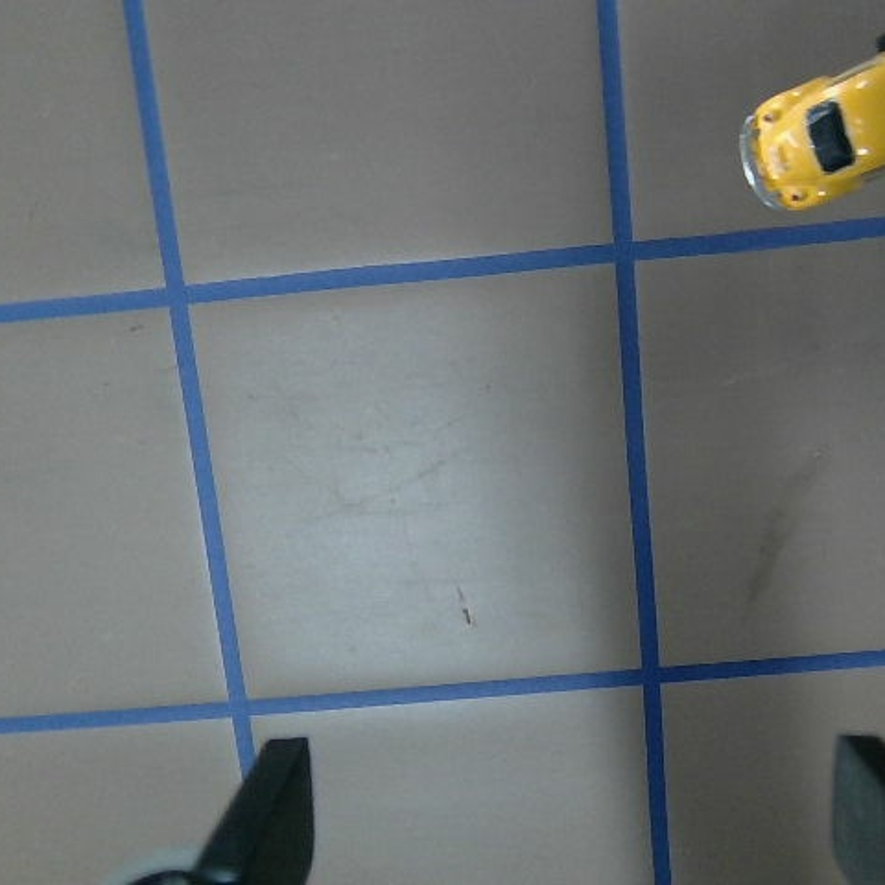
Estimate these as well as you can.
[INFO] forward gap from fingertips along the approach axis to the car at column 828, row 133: 6.6 in.
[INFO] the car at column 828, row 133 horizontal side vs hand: Right.
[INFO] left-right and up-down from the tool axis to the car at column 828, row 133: 4.1 in to the right; 6.1 in up.
